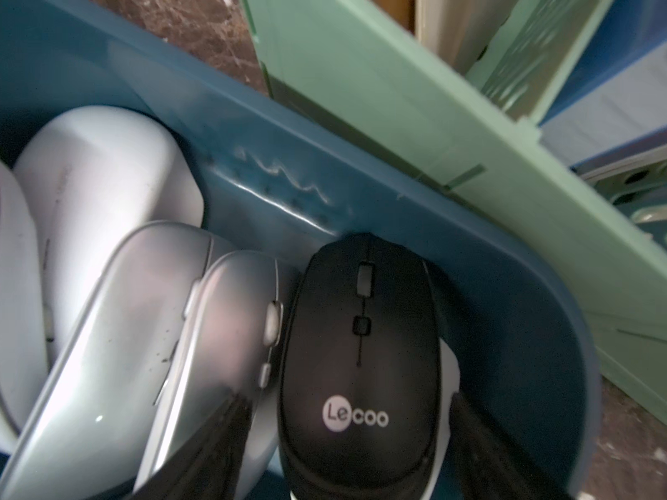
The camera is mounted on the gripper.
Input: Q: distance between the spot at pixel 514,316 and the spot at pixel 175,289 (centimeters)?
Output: About 12.6 centimeters
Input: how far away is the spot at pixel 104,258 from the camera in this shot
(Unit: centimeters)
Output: About 11.3 centimeters
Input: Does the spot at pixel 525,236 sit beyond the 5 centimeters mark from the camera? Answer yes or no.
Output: Yes
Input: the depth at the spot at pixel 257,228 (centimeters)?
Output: About 14.5 centimeters
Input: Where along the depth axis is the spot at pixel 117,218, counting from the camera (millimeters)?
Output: About 113 millimeters
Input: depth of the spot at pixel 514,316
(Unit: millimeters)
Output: About 106 millimeters
